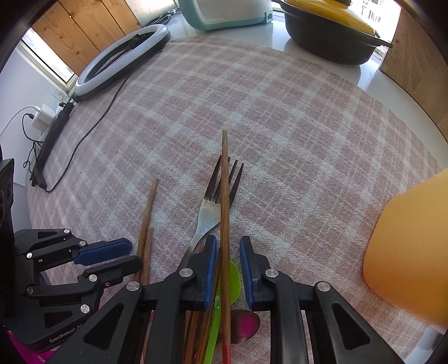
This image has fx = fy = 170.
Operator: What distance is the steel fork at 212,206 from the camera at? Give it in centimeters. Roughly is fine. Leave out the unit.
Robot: 14
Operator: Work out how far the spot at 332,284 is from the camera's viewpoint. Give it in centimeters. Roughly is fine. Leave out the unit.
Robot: 11
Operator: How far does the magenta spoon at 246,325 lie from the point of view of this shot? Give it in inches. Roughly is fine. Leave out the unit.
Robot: 4
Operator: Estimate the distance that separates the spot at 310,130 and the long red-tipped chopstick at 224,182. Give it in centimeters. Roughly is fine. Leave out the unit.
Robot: 10
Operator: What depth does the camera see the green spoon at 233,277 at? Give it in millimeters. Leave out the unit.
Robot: 120
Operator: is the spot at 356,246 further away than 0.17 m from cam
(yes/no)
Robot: no
